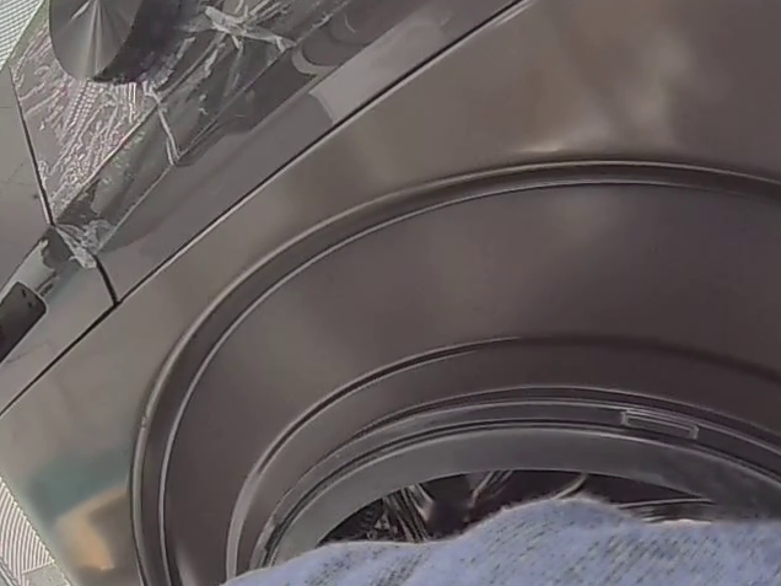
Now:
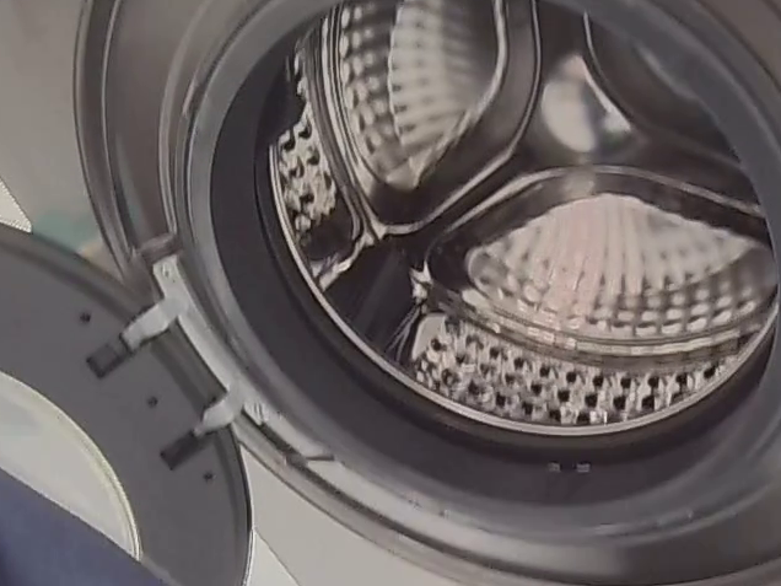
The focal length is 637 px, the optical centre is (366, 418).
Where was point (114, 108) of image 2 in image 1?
[175, 516]
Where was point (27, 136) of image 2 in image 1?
[76, 523]
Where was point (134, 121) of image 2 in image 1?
[198, 533]
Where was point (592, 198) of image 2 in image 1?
[663, 521]
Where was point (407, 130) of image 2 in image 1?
hidden
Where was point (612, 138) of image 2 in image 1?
hidden
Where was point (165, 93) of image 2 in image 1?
[234, 516]
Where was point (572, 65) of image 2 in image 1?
hidden
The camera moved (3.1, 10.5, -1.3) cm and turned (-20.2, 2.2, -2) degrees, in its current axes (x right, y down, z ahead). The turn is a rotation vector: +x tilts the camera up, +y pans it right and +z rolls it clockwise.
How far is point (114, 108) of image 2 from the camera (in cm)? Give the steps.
In image 1: (175, 516)
Lens distortion: too large to triangulate
Estimated depth ≈ 31.1 cm
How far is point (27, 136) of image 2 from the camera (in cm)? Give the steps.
In image 1: (76, 523)
Lens distortion: too large to triangulate
Estimated depth ≈ 35.1 cm
